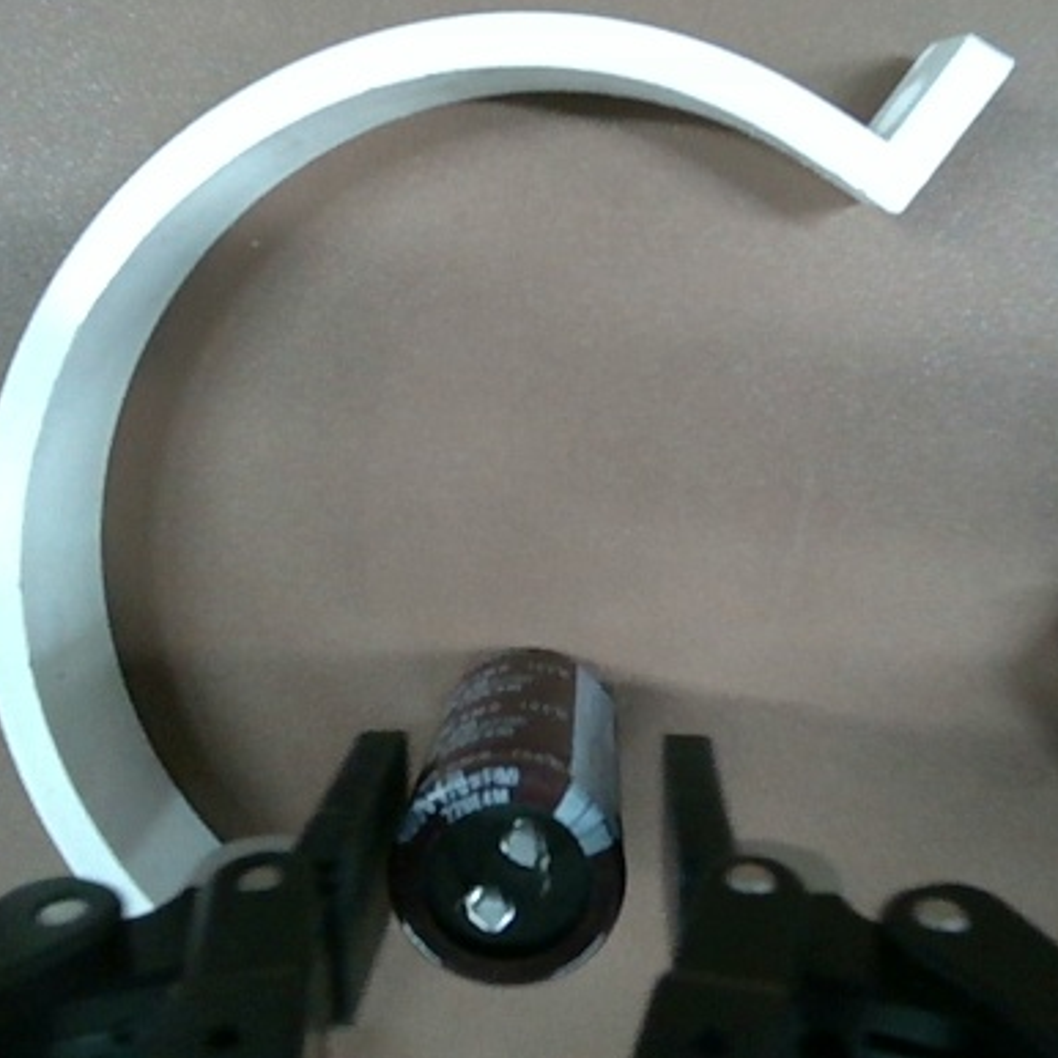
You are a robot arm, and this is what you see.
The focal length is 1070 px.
Prompt: right or left: where does the white curved bracket seen at <111, 804> have to go to get to the capacitor seen at <508, 864>? Format: JSON
Response: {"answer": "right"}

Prompt: Does the capacitor seen at <508, 864> have a width below 6 cm? Format: JSON
Response: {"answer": true}

